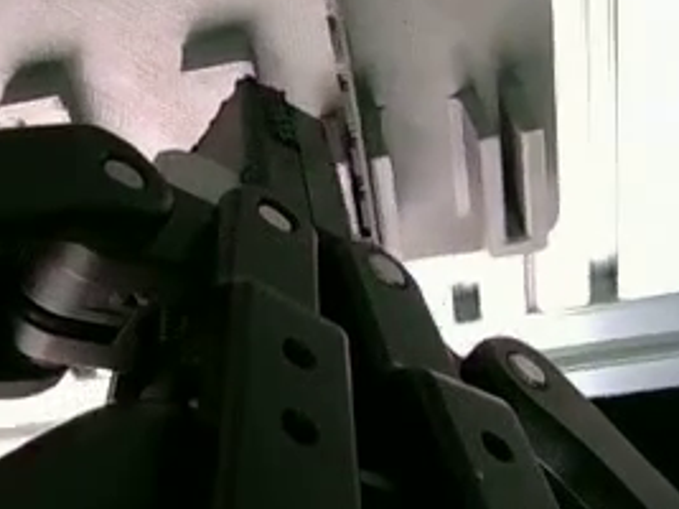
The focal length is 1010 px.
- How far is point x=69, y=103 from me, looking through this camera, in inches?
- 9.7 inches.
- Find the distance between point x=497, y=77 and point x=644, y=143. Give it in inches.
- 1.9 inches.
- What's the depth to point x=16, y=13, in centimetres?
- 23.7 centimetres.
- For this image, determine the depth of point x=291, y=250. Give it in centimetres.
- 12.3 centimetres.
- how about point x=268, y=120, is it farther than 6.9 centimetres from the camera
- Yes.
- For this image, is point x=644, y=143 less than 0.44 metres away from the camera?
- Yes.
